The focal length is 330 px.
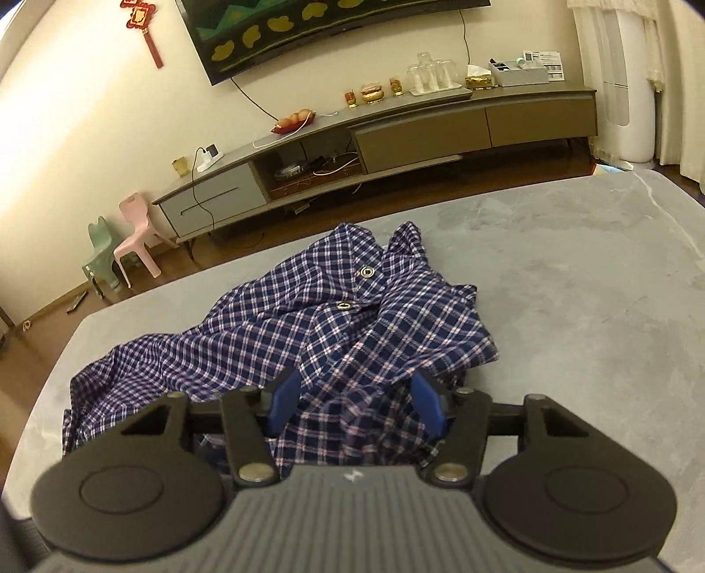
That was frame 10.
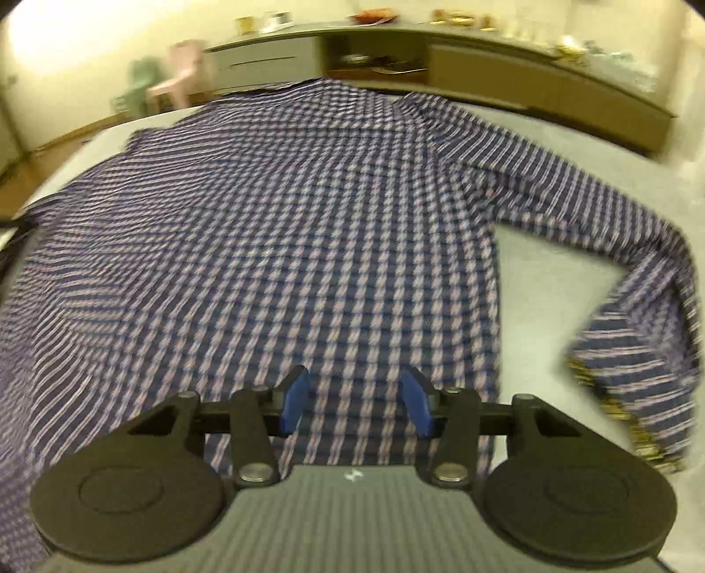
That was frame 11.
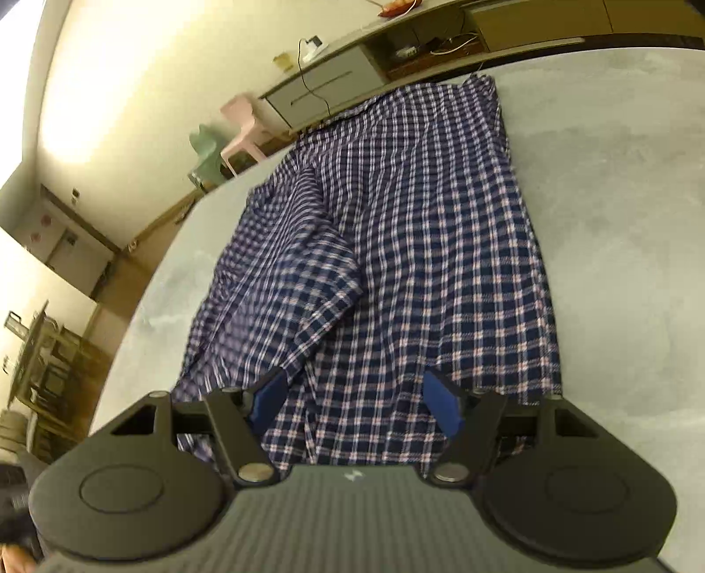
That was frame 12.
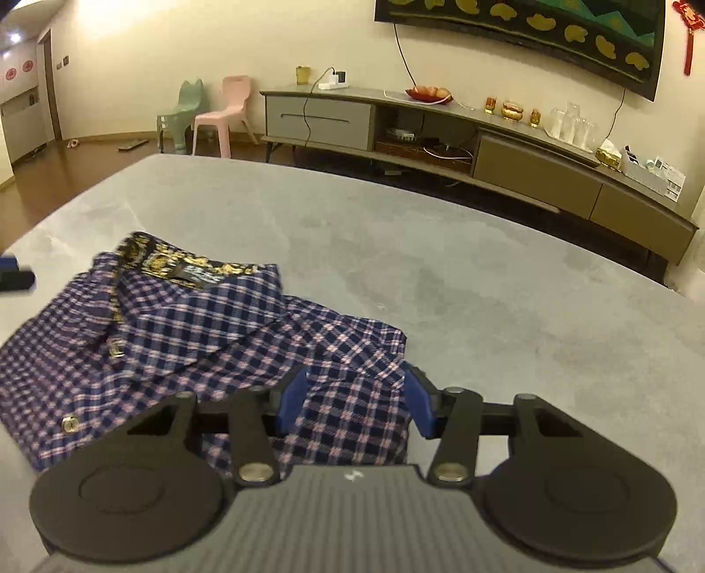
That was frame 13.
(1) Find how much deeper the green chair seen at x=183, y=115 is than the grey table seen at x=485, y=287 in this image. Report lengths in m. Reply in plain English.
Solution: By about 1.49 metres.
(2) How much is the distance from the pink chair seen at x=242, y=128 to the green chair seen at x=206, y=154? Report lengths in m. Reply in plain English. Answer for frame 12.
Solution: About 0.35 metres, straight-line.
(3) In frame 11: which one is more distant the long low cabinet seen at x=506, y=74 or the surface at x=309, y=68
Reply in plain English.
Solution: The surface at x=309, y=68 is deeper.
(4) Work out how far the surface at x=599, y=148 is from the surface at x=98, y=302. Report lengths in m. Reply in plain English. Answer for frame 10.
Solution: Close to 3.42 metres.
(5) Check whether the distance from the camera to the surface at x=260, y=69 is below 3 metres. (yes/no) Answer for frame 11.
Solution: Yes.
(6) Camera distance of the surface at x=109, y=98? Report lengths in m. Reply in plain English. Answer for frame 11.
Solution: Approximately 1.79 metres.
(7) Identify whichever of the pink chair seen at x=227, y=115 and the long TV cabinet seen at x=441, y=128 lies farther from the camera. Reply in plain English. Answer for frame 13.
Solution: The pink chair sits farther back.
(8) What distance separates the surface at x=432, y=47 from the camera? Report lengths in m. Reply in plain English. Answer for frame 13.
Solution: That's 1.25 metres.
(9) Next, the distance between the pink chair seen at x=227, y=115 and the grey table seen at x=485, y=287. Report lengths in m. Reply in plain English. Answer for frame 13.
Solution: Estimated: 2.06 metres.
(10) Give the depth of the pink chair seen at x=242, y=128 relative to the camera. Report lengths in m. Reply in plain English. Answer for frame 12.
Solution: That's 1.91 metres.
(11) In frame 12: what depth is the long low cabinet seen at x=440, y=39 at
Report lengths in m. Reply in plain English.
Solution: The camera is 1.12 metres from the long low cabinet seen at x=440, y=39.
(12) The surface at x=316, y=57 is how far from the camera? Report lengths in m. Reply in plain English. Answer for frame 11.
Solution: Depth: 1.22 metres.
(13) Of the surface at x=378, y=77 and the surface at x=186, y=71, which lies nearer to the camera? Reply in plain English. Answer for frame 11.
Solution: The surface at x=378, y=77.
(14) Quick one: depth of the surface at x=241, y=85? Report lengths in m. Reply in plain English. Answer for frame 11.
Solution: Somewhere near 1.41 metres.
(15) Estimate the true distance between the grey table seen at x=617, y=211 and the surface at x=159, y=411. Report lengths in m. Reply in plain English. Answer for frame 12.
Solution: Just about 0.22 metres.
